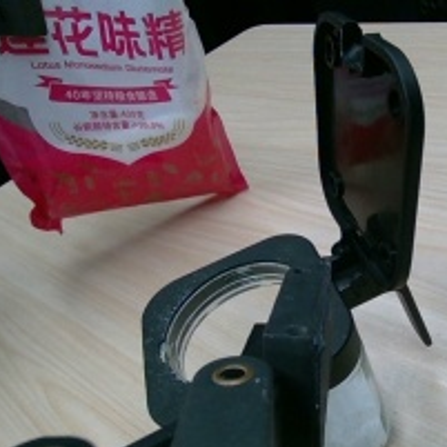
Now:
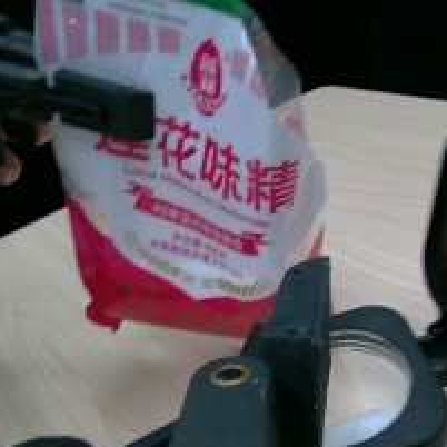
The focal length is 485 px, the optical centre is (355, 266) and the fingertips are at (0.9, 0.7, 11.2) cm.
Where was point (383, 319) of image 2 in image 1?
[293, 247]
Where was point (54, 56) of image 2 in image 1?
out of view
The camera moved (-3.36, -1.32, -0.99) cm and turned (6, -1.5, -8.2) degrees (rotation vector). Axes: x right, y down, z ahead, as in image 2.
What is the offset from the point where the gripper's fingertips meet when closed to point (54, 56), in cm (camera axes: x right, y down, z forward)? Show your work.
Match in image 1: out of view, so can't triangulate
Estimated depth ≈ 20.1 cm
Right of the camera ≈ -12.6 cm
Down from the camera ≈ -8.8 cm
From the fingertips = (right, down, depth) − fingertips = (-12.6, -8.8, 20.1) − (0.9, 0.7, 11.2) = (-13.5, -9.5, 8.9) cm
Between the fingers? no
